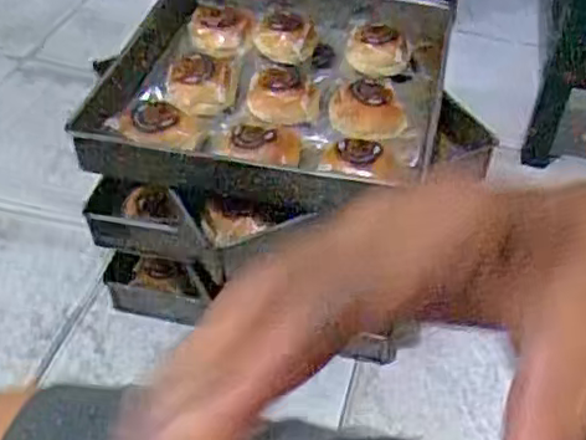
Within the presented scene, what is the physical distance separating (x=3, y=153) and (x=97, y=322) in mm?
552

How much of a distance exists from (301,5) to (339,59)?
0.13 metres

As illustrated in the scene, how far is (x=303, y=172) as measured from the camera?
84.9 centimetres

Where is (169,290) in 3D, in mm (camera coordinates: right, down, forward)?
(-178, 102, 1110)

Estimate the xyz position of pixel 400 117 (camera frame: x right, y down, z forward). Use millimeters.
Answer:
(141, -134, 957)

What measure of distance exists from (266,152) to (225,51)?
32.0cm

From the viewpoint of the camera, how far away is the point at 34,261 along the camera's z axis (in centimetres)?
127.2

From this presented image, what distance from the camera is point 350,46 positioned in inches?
41.99

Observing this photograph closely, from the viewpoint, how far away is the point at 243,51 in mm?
1134

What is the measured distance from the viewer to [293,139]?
90.5 centimetres

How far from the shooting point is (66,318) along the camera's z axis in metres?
1.16

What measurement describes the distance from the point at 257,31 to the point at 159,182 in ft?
1.06

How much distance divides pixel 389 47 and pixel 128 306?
54.4 cm

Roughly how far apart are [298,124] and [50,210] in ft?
1.93

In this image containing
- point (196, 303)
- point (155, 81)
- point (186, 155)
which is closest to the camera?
point (186, 155)

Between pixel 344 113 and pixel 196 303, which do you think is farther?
pixel 196 303

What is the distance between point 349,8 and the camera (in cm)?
114.0

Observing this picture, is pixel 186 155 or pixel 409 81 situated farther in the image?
pixel 409 81

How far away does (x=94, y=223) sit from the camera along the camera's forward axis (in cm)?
100.2

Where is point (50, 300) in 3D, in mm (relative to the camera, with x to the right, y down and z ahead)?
(-371, 123, 1190)

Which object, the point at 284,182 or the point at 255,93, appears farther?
the point at 255,93

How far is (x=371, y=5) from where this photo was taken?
3.608 ft

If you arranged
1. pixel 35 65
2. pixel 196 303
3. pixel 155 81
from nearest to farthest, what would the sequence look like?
1. pixel 155 81
2. pixel 196 303
3. pixel 35 65
